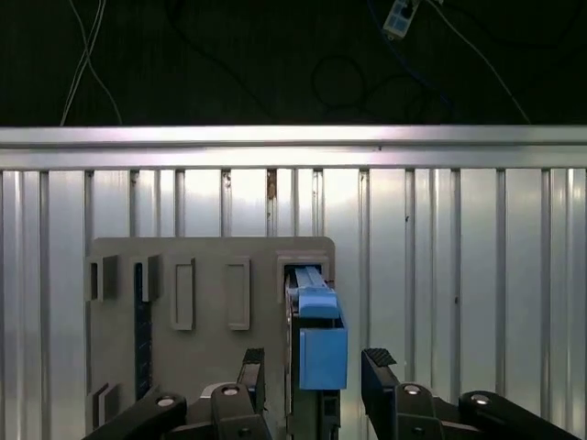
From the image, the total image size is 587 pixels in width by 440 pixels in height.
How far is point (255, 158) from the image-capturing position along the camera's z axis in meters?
0.316

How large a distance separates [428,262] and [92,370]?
1.004 feet

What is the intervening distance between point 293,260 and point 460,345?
17.0cm

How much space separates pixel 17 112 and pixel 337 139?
1257mm

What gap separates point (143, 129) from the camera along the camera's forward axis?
0.314 meters

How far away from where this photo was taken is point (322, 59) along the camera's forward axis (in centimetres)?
112.8

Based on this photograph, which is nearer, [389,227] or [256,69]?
[389,227]

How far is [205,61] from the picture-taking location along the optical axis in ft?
3.712

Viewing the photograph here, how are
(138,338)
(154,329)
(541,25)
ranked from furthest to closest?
(541,25)
(154,329)
(138,338)

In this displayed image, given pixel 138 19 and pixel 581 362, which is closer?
pixel 581 362

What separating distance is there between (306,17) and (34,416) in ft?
3.872

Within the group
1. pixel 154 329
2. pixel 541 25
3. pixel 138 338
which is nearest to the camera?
pixel 138 338

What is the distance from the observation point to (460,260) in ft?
1.034

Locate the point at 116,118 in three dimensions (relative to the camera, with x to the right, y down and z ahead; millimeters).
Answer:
(-553, -333, 1142)

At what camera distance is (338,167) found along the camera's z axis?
0.316m

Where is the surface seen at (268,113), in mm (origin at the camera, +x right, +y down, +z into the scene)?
(-71, -343, 1127)

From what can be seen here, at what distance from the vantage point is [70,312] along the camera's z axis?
315 mm

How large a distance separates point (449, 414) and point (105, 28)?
138.0 cm

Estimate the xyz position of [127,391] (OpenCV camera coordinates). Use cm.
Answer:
(-14.0, 14.3, 30.7)

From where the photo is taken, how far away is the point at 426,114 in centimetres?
112.4

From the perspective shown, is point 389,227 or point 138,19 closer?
point 389,227

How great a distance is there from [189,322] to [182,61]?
105.3cm

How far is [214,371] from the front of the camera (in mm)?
306
